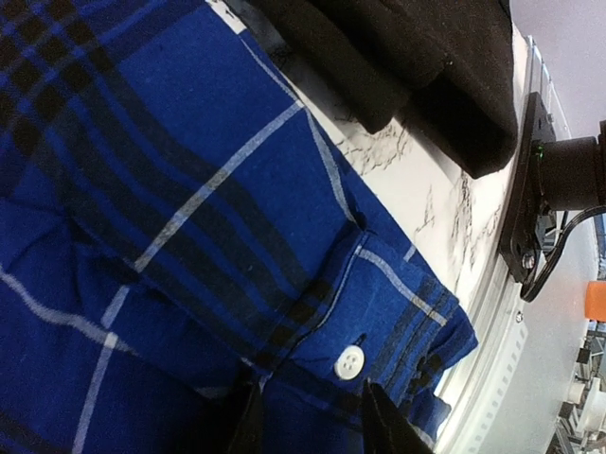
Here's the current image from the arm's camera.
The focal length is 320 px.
Need depth of the spot at [275, 205] from the camera. Report lengths in millimetres. Say it as you would aloud.
=> Eighty-six millimetres
What's the as-the-crow-flies distance from the spot at [139, 64] to the spot at [275, 205] in millimetres? Say it as you would aloud.
=> Fifty-two millimetres
How far is it from the spot at [101, 299] over to the spot at [233, 75] in millimetres? Say it as you would aloud.
=> Sixty-seven millimetres
Find the distance between the spot at [193, 241] and the camera. Report lengths in millimetres. Say it as you would aloud.
=> Seventy-two millimetres
please estimate depth for the spot at [362, 320]
Report lengths in millimetres. Say it as you would aloud.
=> One hundred four millimetres
Order the spot at [101, 299] and the spot at [353, 197] by distance to the camera: which is closest?
=> The spot at [101, 299]
Please give distance of the spot at [362, 320] from the spot at [193, 241]. Report lengths in millimetres. Say it as you would aloud.
=> Sixty-two millimetres
